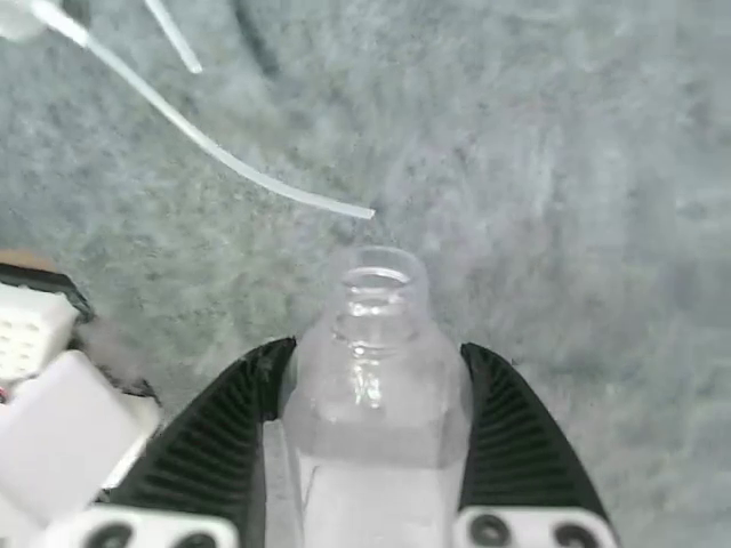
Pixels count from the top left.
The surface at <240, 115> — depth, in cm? About 15.4 cm.
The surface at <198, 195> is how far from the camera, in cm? About 16.8 cm.
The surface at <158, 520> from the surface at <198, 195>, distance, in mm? About 114 mm.
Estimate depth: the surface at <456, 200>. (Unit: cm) About 15.3 cm.
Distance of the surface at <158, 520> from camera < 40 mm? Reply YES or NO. NO.
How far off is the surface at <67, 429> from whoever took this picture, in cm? About 18.7 cm.
